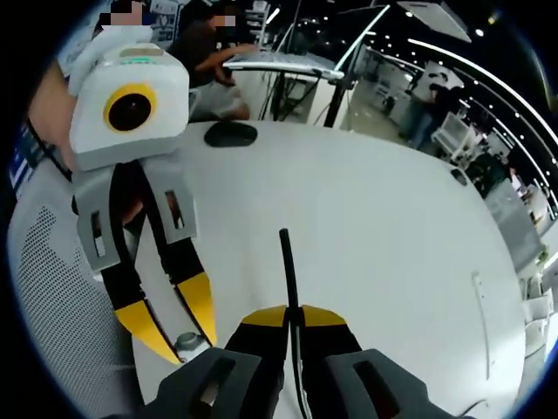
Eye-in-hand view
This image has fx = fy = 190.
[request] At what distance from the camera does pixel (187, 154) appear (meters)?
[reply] roughly 0.280 meters
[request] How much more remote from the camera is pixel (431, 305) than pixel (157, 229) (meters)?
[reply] roughly 0.096 meters
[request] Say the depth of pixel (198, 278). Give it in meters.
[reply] roughly 0.097 meters
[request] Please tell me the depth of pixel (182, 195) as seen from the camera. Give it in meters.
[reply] roughly 0.106 meters
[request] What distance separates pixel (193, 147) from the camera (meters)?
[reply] roughly 0.292 meters
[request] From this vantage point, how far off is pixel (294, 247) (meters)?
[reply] roughly 0.213 meters
